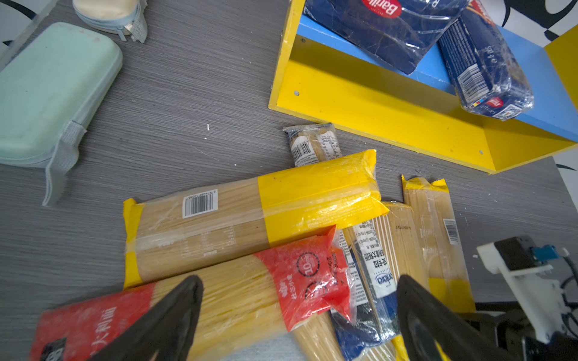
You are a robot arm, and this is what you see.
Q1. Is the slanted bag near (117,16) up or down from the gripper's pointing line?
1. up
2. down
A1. 1

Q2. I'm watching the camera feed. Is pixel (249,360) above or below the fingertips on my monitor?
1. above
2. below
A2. 2

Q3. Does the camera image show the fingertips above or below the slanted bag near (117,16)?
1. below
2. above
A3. 1

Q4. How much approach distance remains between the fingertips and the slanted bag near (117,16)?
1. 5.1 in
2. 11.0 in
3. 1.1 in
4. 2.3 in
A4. 2

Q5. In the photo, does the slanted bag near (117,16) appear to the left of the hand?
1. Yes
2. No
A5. 1

